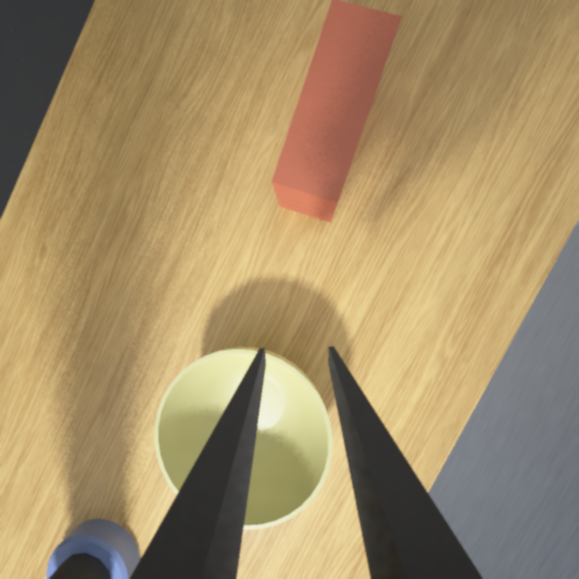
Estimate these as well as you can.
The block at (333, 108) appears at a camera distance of 180 millimeters.
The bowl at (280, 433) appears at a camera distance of 238 millimeters.
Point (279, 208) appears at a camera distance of 242 millimeters.
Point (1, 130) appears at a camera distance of 385 millimeters.
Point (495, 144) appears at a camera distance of 226 millimeters.
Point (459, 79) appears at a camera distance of 227 millimeters.
